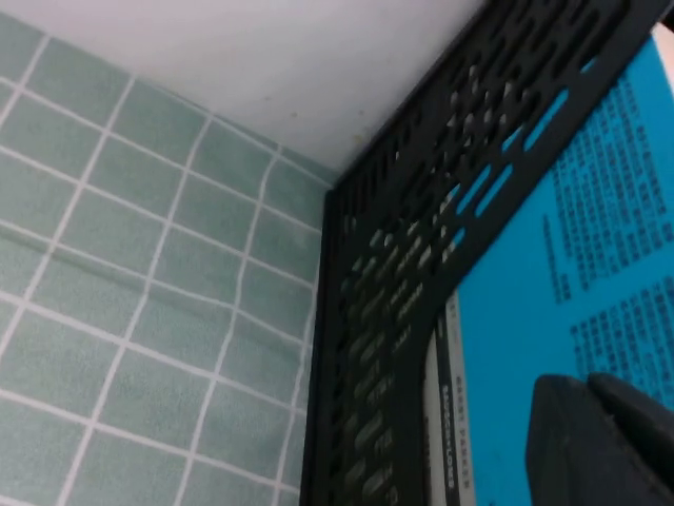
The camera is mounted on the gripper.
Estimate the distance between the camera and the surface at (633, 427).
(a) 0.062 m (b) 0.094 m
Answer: (b) 0.094 m
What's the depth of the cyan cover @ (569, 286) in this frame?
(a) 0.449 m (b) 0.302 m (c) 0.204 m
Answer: (c) 0.204 m
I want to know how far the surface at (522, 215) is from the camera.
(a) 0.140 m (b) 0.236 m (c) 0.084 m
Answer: (b) 0.236 m
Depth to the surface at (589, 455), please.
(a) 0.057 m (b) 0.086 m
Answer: (b) 0.086 m
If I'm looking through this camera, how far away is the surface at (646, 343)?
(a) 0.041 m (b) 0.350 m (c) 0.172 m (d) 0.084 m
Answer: (c) 0.172 m
